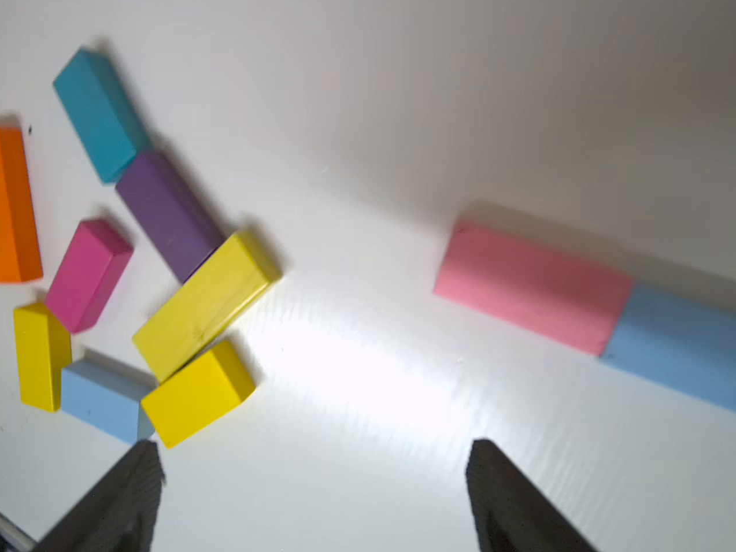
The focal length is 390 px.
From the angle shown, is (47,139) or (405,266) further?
(47,139)

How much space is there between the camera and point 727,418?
163 millimetres

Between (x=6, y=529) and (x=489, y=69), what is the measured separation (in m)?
0.42

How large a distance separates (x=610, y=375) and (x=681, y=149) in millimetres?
79

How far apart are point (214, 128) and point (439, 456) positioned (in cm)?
17.5

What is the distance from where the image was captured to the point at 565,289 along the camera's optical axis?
15.2cm

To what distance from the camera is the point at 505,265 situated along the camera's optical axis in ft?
0.50

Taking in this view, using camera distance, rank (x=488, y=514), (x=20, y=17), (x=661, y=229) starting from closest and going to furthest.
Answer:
(x=488, y=514) < (x=661, y=229) < (x=20, y=17)

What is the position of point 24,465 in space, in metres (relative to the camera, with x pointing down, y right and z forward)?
(0.123, -0.238, 0.241)

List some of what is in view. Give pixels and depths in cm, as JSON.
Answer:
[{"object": "pink block", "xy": [529, 285], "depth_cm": 15.2}]

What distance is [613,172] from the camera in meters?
0.15

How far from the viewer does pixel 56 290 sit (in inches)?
7.71

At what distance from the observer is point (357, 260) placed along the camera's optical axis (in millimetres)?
174

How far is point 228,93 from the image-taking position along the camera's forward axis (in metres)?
0.17

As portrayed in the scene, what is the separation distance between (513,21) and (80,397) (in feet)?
0.90

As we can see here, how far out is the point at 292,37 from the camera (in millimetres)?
160

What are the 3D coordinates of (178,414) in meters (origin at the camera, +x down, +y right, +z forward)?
(0.068, -0.101, 0.196)

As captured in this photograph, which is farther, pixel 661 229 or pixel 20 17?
pixel 20 17
